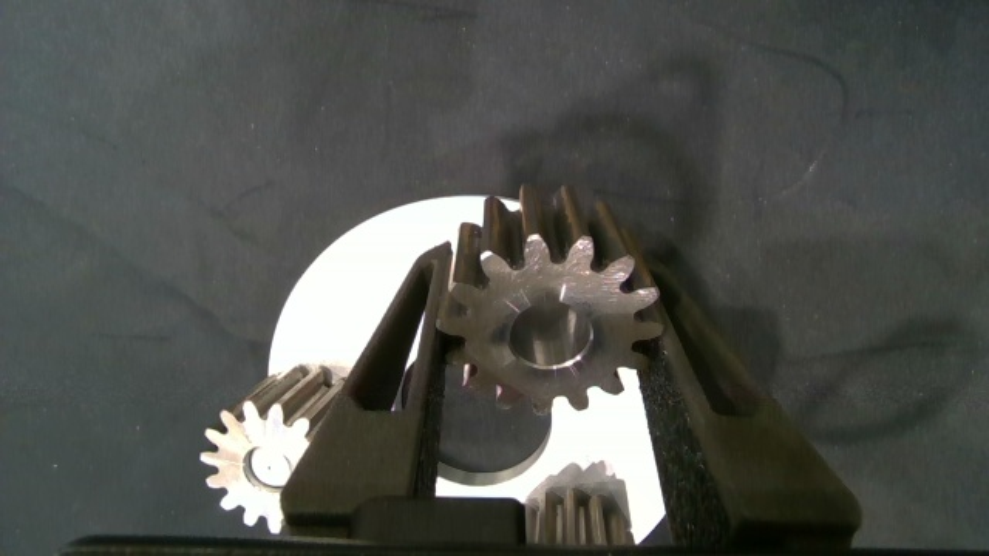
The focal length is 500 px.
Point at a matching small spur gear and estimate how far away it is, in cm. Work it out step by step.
Location: (553, 294)
Opposite edges: (452, 275), (661, 327)
Size in pixels = √((661 − 452)² + (327 − 275)²) = 215 px
Physical size ≈ 4.0 cm
Distance = focal length × physical size / size in pixels = 500 × 4.0 / 215 = 9.3 cm
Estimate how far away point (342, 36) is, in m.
0.142
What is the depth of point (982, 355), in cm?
14.1
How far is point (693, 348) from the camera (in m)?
0.092
